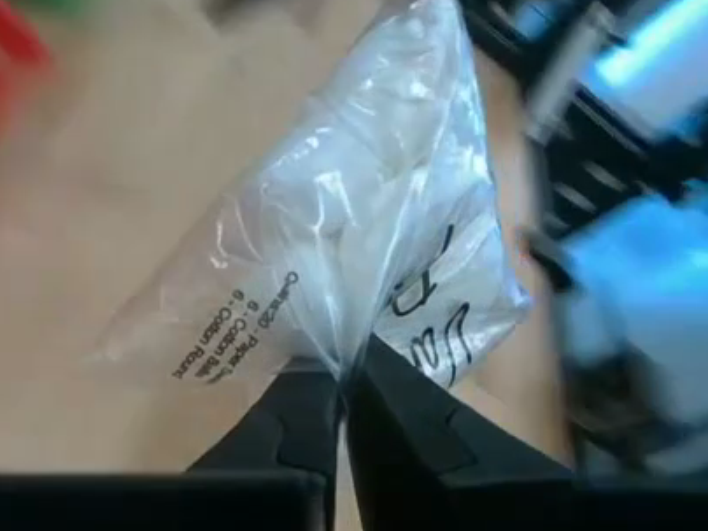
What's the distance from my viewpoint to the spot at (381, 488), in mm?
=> approx. 79 mm
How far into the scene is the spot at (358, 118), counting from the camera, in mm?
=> approx. 122 mm
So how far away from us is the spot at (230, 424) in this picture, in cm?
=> approx. 22.0 cm
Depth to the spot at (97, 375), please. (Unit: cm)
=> approx. 19.6 cm
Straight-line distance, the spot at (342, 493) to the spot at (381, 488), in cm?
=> approx. 17.0 cm
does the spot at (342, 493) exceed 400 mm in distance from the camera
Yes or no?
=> no
